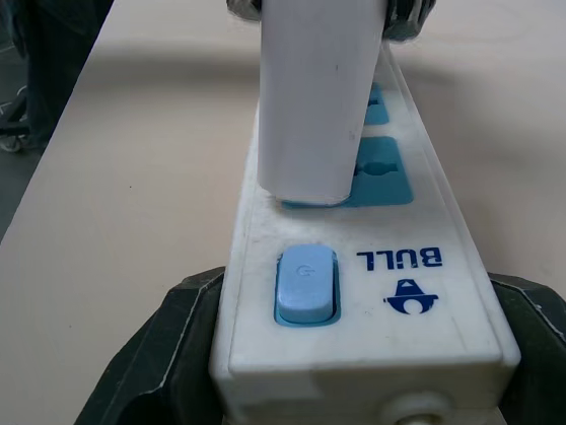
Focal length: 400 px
the blue switch at (305,299) breadth: 0.011 meters
